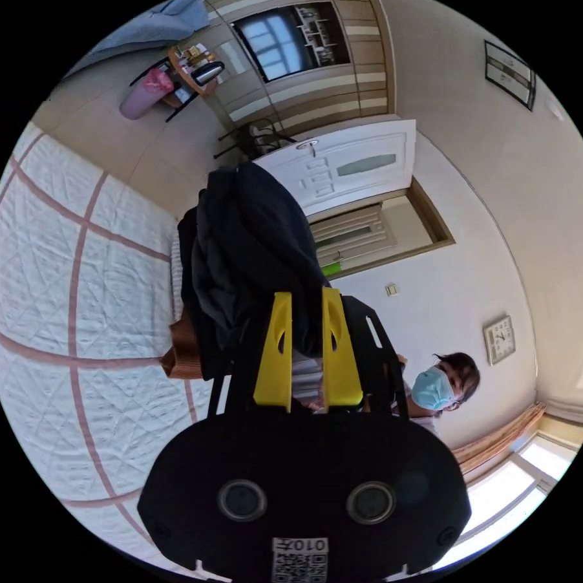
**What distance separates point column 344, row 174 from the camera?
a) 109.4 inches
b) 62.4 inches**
b

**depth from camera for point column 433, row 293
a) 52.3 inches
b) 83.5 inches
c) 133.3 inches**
a

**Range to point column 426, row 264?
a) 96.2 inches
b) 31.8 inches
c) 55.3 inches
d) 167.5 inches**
c

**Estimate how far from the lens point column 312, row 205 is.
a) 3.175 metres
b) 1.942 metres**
b

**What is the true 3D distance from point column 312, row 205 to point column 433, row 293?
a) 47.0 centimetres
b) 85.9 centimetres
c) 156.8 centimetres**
c

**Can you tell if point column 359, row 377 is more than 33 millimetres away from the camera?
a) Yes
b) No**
a

